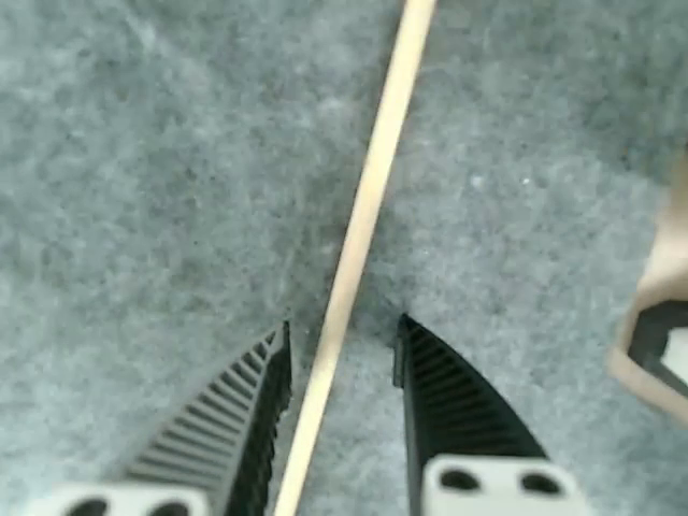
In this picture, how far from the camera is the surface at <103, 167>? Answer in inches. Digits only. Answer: 4.7
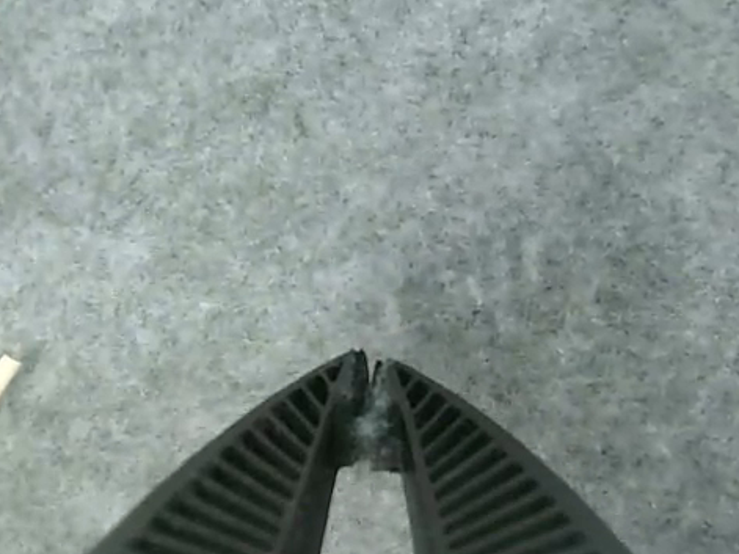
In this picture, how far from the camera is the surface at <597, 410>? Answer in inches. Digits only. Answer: 6.0
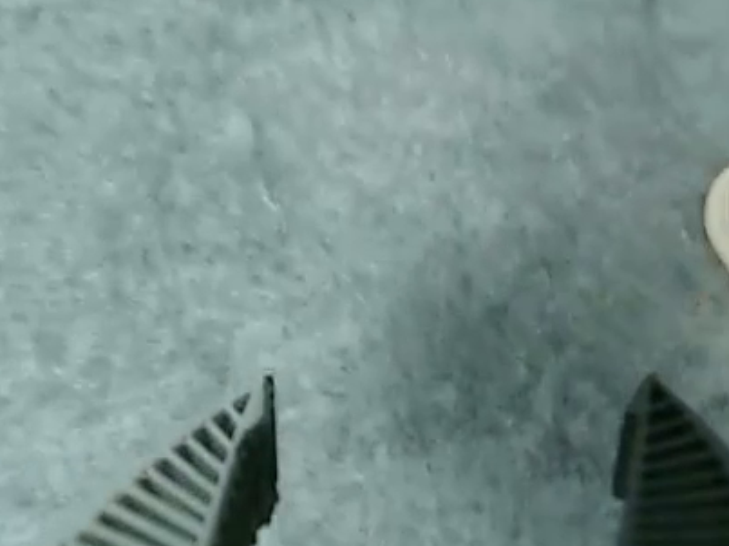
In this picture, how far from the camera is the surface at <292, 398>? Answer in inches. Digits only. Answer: 8.3
